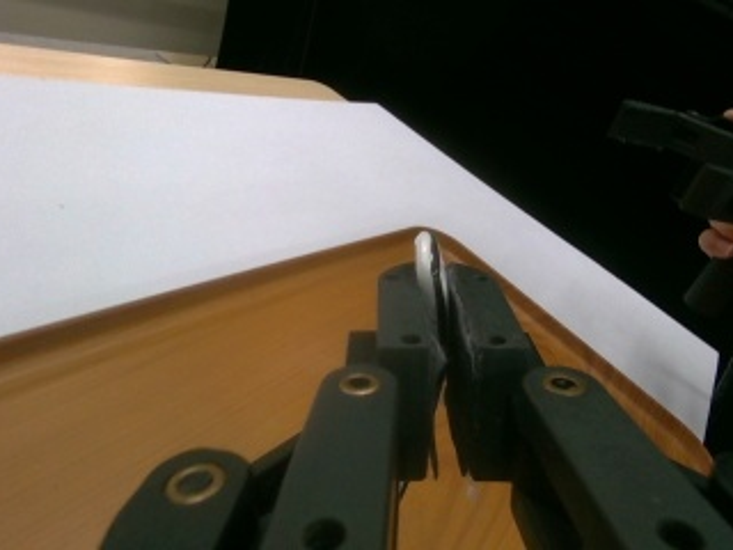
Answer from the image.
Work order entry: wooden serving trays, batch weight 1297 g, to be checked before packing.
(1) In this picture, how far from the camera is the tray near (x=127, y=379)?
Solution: Maybe 19.9 centimeters.
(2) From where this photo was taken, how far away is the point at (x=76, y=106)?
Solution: Somewhere near 34.4 centimeters.
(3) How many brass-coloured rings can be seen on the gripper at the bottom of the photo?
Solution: Three
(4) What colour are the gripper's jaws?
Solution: Black
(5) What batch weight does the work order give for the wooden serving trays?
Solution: 1297 g
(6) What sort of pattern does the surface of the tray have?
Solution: Wood grain
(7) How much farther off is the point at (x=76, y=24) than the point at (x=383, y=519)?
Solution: It's 126.2 centimeters deeper.
